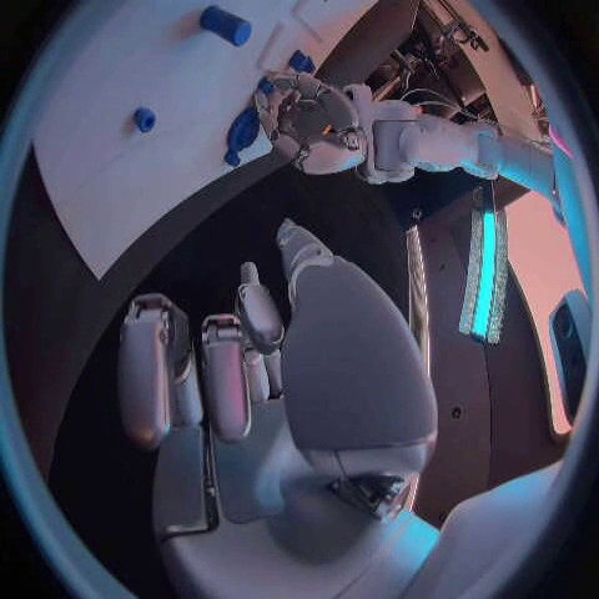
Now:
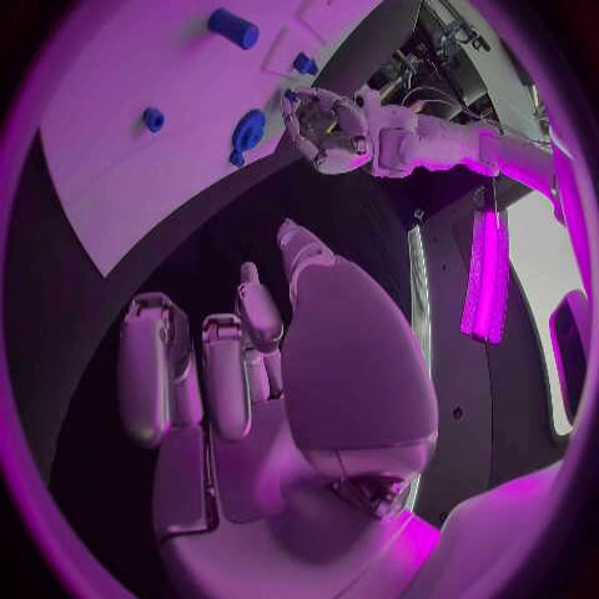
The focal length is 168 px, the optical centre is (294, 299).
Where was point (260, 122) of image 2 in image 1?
[255, 122]
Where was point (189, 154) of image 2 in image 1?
[183, 154]
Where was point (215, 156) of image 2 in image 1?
[209, 156]
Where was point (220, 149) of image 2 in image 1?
[214, 149]
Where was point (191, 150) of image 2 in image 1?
[186, 150]
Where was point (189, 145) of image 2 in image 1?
[183, 145]
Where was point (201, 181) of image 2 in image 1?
[196, 181]
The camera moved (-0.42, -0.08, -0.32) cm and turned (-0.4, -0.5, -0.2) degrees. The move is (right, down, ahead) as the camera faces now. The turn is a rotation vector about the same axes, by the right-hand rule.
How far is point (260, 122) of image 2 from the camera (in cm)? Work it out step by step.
In image 1: (255, 122)
Lens distortion: too large to triangulate
Depth by eye ≈ 19.6 cm
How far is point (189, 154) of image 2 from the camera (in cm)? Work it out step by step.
In image 1: (183, 154)
Lens distortion: too large to triangulate
Depth by eye ≈ 14.5 cm
